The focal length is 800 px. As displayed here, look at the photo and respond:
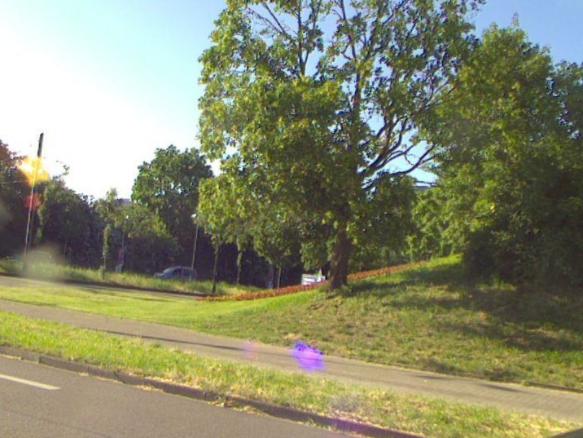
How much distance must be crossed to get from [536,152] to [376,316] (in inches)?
216

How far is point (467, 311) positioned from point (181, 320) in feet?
27.7

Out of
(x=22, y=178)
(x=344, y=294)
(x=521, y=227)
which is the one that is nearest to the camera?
(x=521, y=227)

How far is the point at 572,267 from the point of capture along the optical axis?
21.4 meters

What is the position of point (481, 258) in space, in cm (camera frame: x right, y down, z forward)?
(516, 111, 2386)

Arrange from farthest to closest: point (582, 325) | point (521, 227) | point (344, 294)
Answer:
point (344, 294)
point (521, 227)
point (582, 325)

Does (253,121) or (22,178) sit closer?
(253,121)

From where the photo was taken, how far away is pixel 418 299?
887 inches

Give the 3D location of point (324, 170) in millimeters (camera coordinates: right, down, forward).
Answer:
(723, -1126, 20396)

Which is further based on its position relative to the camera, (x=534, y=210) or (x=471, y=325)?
(x=534, y=210)

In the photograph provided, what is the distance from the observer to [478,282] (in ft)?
76.2

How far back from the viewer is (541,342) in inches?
737

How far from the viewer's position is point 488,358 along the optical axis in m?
18.1

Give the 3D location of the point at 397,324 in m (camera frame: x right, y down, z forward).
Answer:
(2.58, 2.56, 20.95)

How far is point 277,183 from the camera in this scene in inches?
808

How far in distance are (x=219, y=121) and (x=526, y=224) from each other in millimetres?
8199

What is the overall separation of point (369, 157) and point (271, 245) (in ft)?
72.8

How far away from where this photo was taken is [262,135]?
2033cm

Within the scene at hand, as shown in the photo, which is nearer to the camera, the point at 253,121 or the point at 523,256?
the point at 253,121

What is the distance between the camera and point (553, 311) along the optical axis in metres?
20.5

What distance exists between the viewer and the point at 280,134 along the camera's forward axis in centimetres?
2433

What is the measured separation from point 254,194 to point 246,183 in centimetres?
36

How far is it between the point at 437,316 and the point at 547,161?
15.8ft
